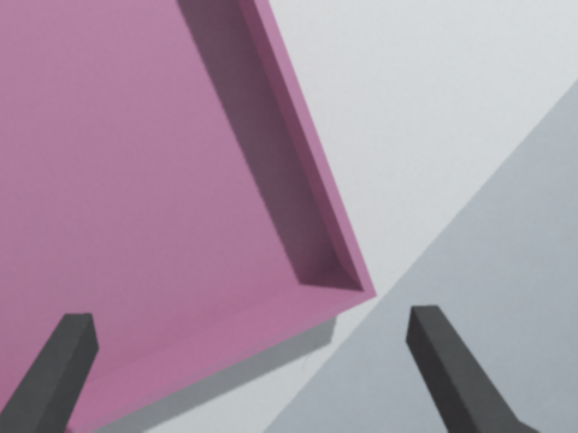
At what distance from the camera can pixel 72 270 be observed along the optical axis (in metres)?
0.224

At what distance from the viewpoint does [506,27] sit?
24.5 centimetres

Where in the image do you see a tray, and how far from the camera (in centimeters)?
(90, 199), 21.6 centimeters

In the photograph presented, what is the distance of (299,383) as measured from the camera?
0.923ft

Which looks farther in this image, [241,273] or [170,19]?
[241,273]

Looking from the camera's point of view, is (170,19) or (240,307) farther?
(240,307)

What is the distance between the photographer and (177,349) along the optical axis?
24.3cm

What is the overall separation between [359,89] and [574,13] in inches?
4.86

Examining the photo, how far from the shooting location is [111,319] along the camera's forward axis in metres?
0.237

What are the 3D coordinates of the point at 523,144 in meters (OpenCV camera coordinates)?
(0.569, -0.175, 1.156)

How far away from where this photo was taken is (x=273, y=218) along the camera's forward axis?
24.2cm

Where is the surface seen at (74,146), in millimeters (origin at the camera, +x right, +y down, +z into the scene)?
(-101, -33, 207)

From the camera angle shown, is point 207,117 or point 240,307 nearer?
point 207,117

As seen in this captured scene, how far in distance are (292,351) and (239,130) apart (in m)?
0.136

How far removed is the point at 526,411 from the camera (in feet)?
4.716

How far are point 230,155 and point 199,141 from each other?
0.056 feet

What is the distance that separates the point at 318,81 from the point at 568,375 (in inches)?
61.24

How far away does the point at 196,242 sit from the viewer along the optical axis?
0.774 ft
